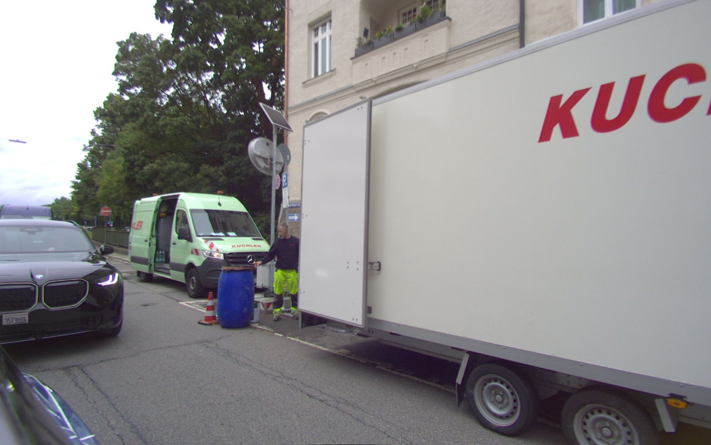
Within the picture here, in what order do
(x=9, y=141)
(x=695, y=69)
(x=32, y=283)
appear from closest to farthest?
1. (x=695, y=69)
2. (x=32, y=283)
3. (x=9, y=141)

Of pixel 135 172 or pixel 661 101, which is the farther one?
pixel 135 172

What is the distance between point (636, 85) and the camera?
2.27m

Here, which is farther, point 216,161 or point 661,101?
point 216,161

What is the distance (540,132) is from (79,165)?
89.6 m

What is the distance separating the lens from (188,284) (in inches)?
341

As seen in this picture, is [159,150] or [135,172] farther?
[159,150]

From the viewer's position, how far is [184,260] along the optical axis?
895 cm

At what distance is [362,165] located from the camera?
3.69 metres

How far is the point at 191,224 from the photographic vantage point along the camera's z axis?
8.91 meters

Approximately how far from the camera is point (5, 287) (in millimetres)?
4109

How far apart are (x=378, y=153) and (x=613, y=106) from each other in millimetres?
1993

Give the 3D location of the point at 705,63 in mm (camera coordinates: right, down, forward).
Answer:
(1983, -856, 2062)

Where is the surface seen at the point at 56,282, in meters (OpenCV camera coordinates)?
(-3.52, 0.72, 4.42)

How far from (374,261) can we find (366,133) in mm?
1256

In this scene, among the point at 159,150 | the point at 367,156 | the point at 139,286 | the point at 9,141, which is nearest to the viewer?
the point at 367,156

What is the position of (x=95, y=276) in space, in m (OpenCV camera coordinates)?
(-3.36, 0.71, 4.88)

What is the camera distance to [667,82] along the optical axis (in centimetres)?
218

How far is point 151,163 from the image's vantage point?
2401 cm

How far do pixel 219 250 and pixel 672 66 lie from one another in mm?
7951

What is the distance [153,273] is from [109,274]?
20.1ft

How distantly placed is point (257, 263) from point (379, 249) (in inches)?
188

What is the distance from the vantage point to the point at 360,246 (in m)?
3.64
